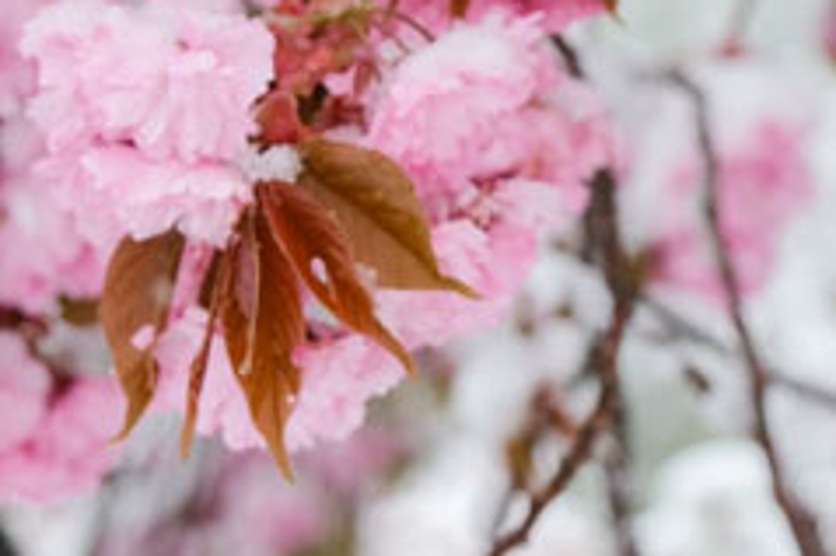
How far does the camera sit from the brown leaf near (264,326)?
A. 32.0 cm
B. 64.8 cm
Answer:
B
